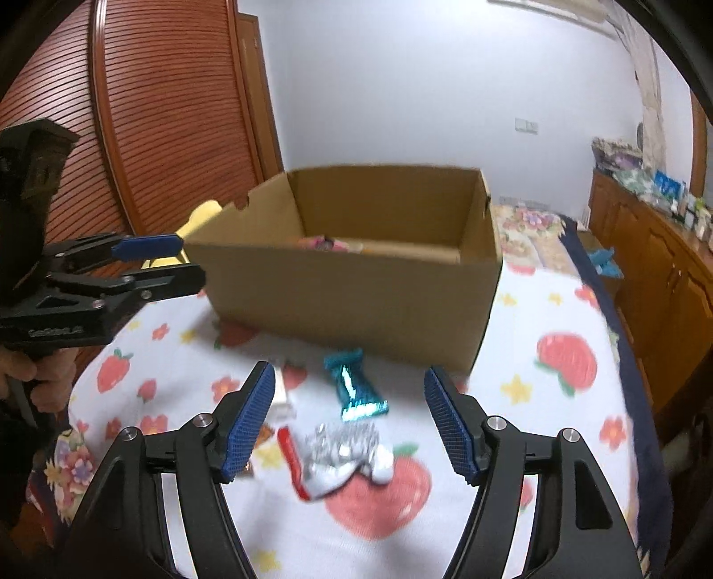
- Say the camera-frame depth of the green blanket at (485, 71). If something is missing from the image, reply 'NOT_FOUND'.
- NOT_FOUND
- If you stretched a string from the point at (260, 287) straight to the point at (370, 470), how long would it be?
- about 0.185 m
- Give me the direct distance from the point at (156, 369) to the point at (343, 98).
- about 2.162 m
